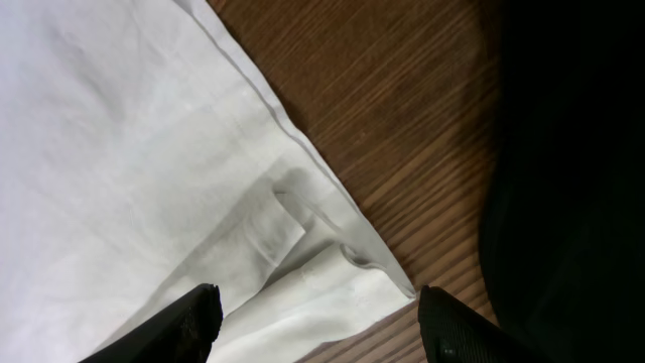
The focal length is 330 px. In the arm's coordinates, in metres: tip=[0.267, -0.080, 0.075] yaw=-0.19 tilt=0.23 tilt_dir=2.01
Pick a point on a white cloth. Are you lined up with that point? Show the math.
White cloth: pixel (171, 191)
Spot straight below the gripper: (341, 207)
Error right in the image ≈ -0.101 m
Error up in the image ≈ 0.004 m
Image right, in the arm's axes = (cos(yaw), sin(yaw)) = (cos(-0.19), sin(-0.19)) = (0.982, -0.189)
Image up, in the arm's axes = (-sin(yaw), cos(yaw)) = (0.189, 0.982)
Move = error right * image right + error up * image up = -0.101 * (0.982, -0.189) + 0.004 * (0.189, 0.982) = (-0.098, 0.023) m
Goal = tip + move = (0.267, -0.080) + (-0.098, 0.023) = (0.169, -0.057) m
Length of the move = sqrt((-0.098)^2 + 0.023^2) = 0.101 m
Lined up (within 0.02 m)? 0.101 >= 0.02, so no
